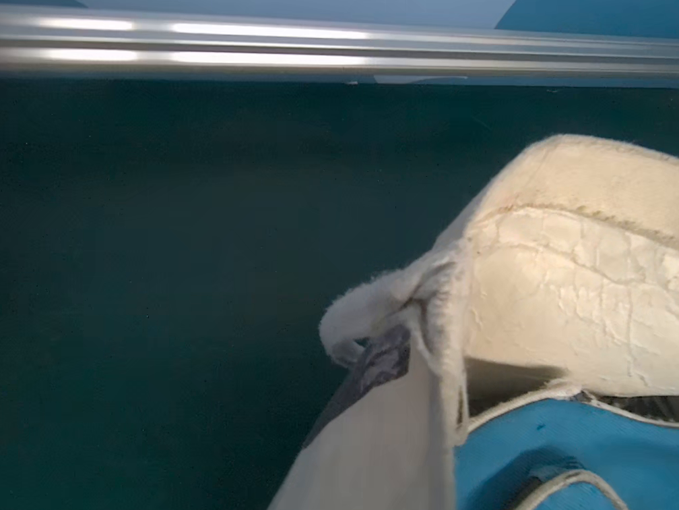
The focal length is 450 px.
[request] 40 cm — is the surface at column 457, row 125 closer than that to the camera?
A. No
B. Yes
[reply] A
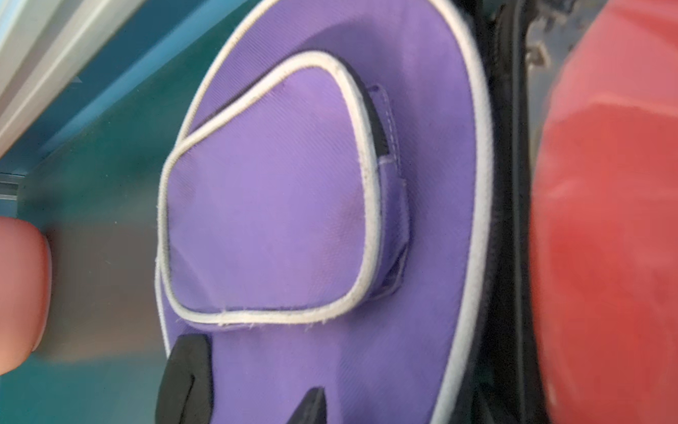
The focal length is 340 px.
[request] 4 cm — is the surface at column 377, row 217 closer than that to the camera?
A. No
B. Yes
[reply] A
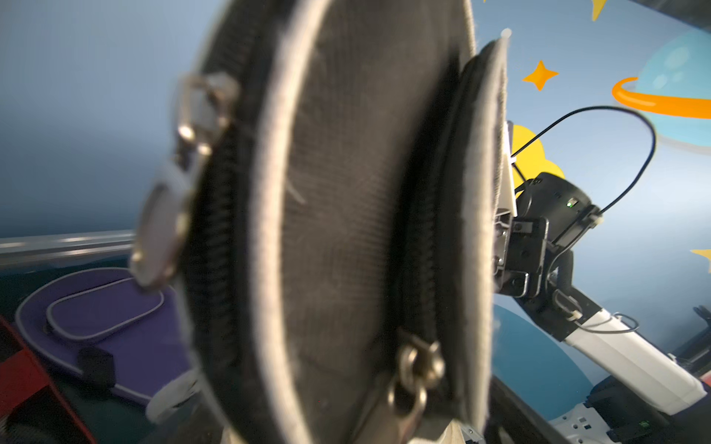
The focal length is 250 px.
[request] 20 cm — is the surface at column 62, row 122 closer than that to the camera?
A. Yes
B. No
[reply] B
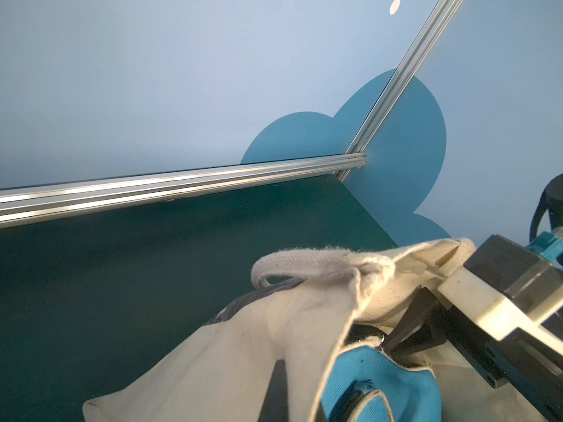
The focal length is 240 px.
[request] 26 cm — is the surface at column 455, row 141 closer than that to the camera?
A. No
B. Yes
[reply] A
